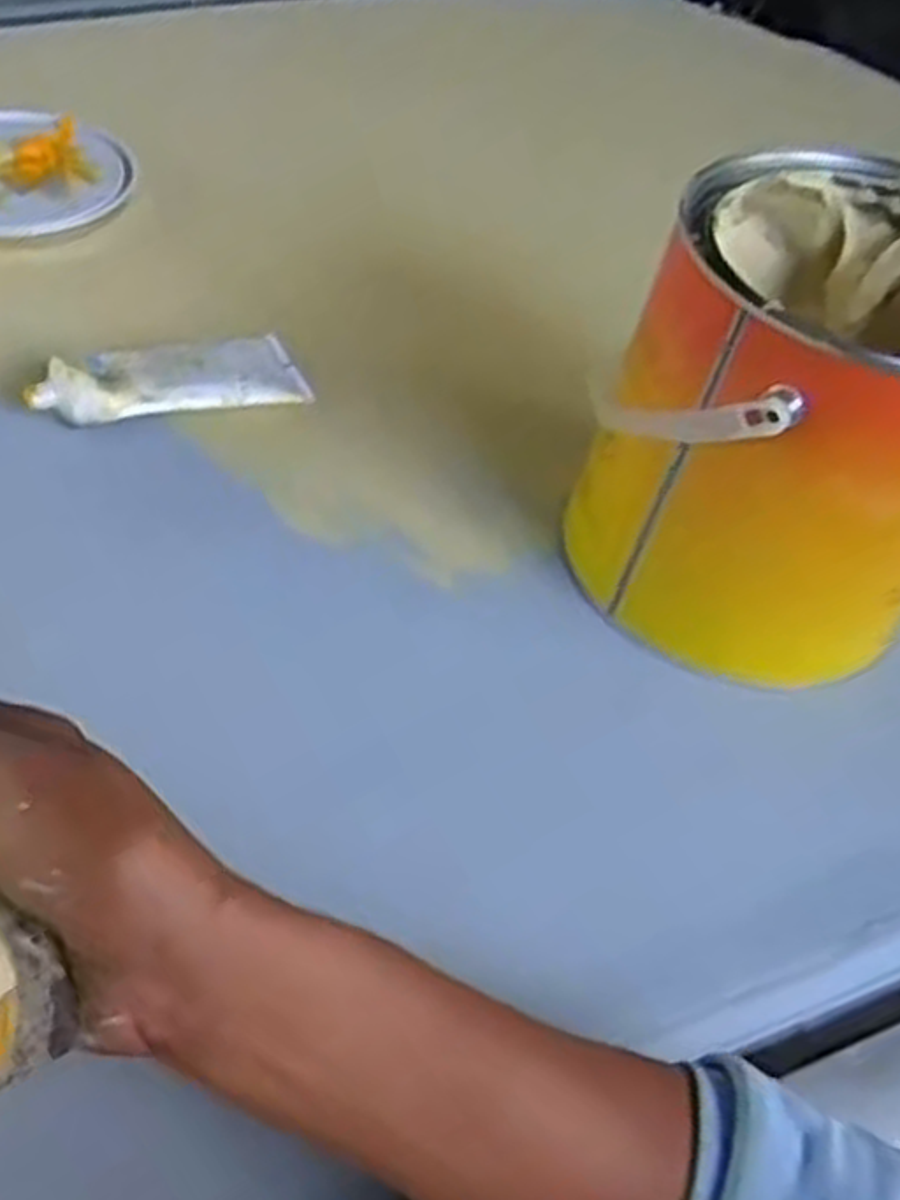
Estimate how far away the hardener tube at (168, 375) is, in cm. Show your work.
Edge pixels: (23, 400), (301, 372)
Physical span ≈ 14.0 cm
Span in pixels = √((301 − 23)² + (400 − 372)²) = 279 px
Focal length ≈ 1280 px
Distance = focal length × physical span / span in pixels = 1280 × 14.0 / 279 = 64.2 cm
